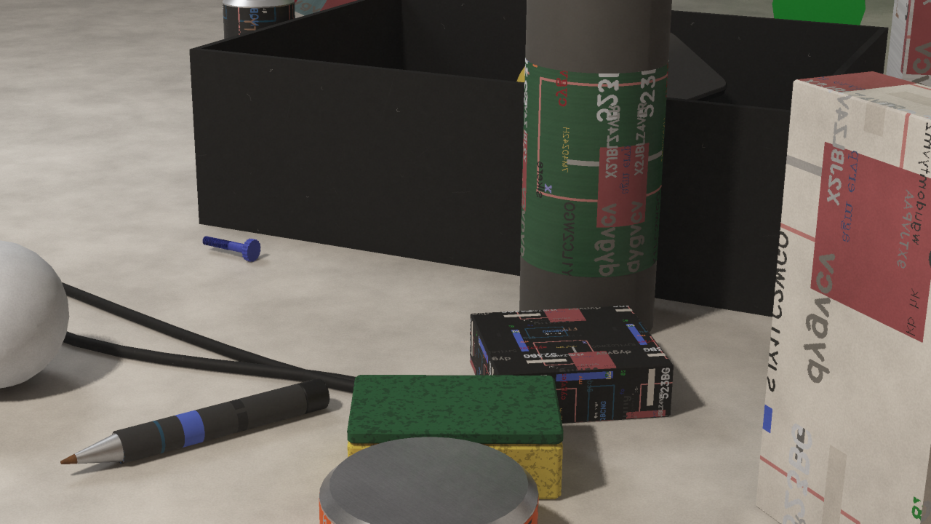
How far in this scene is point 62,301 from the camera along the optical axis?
0.69m

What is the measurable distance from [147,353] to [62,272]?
0.523 ft

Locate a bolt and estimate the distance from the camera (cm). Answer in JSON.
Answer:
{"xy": [246, 249], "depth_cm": 87.9}

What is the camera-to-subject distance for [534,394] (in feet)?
2.05

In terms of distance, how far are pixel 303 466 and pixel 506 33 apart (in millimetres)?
593

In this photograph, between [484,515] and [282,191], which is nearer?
[484,515]

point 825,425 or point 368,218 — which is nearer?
point 825,425

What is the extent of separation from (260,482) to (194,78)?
38.7 centimetres

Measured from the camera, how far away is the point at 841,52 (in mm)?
1035

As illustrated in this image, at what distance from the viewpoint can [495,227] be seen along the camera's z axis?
2.831ft

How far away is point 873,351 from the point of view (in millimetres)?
518

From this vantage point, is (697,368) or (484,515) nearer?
(484,515)

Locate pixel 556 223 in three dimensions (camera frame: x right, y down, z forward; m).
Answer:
(0.048, -0.020, 0.745)

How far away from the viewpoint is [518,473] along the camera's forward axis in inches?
21.69

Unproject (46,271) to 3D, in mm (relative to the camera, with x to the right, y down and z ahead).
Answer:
(-206, 5, 691)

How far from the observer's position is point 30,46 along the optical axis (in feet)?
5.08

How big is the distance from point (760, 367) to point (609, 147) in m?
0.14

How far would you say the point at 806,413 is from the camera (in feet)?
1.83
